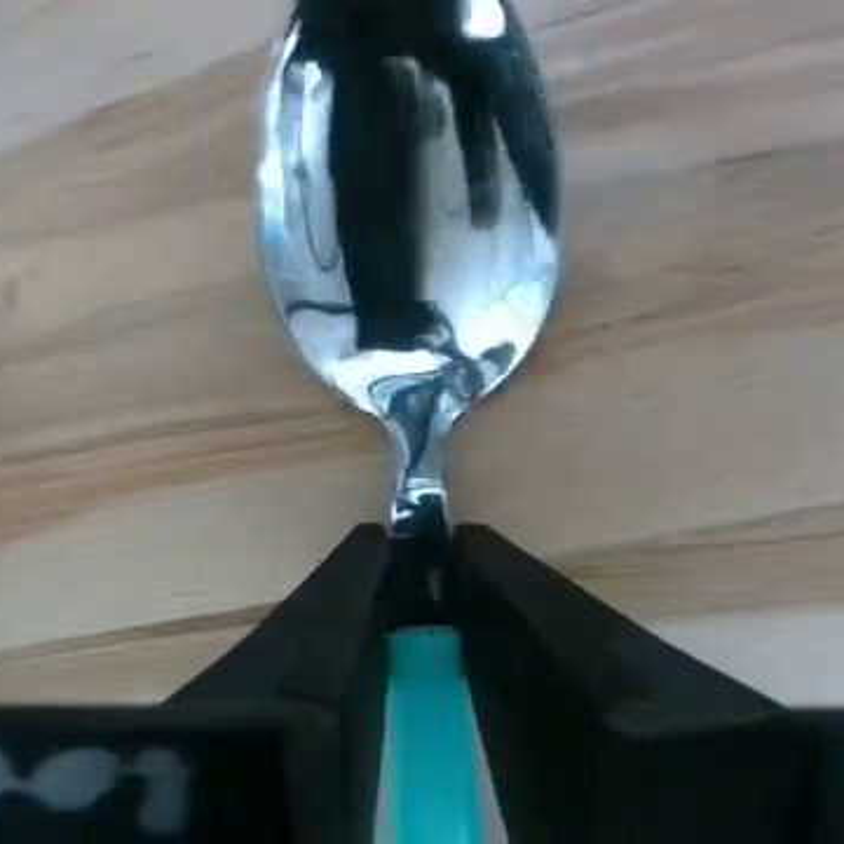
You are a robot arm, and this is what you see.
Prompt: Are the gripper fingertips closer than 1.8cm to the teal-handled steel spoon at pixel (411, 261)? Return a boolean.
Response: false

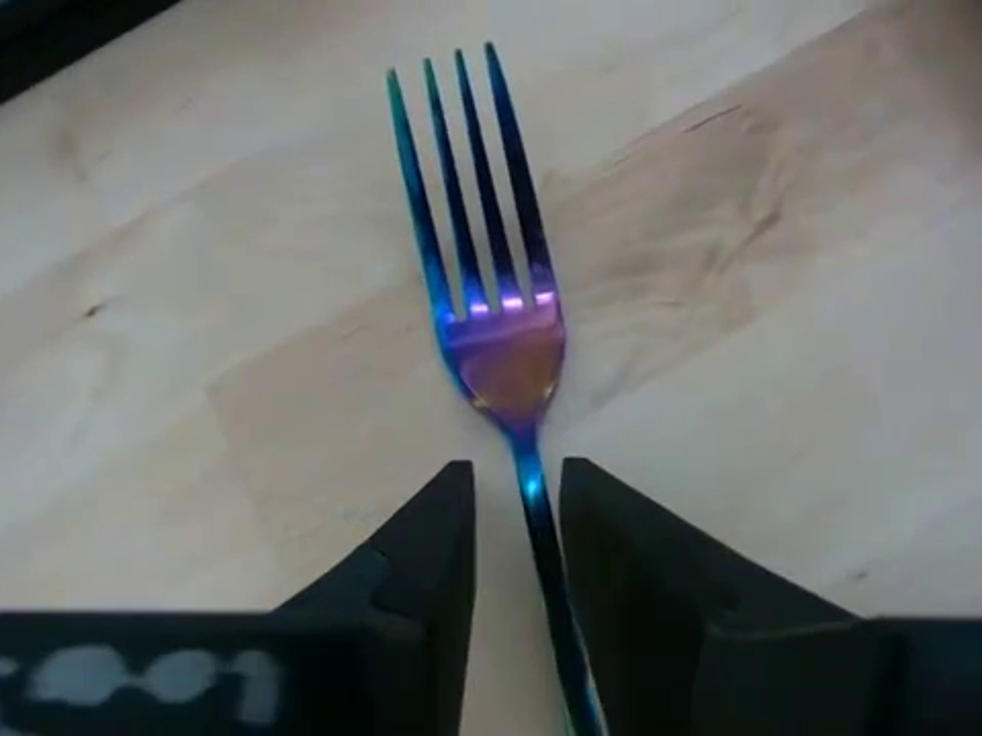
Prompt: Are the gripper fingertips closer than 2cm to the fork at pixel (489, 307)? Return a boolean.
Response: false

